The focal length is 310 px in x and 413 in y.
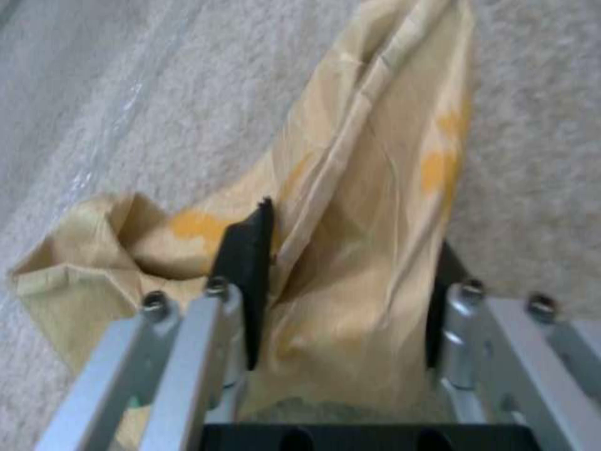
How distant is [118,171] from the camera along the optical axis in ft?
0.732

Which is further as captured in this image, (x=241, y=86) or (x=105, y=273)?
(x=241, y=86)

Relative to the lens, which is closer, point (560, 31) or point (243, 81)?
point (560, 31)

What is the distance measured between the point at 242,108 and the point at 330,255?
0.116 meters

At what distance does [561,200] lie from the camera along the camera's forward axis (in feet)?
0.372

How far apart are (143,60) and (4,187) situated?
0.529 ft

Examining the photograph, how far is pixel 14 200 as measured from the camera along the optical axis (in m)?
0.266

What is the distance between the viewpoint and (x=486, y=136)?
13.1 centimetres

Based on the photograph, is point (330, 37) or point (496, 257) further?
point (330, 37)

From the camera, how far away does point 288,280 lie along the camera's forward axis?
4.43 inches

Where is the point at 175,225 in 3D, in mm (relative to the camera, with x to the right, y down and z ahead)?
(-56, -1, 136)

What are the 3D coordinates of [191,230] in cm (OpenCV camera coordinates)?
(-4.8, 0.1, 13.3)

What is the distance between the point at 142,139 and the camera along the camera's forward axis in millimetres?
223

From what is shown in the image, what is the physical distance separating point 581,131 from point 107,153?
0.933 ft

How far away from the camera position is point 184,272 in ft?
0.420

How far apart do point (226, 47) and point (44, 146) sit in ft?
0.630

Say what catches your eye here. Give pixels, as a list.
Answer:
- bag (357, 188)

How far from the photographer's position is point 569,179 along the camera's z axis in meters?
0.114
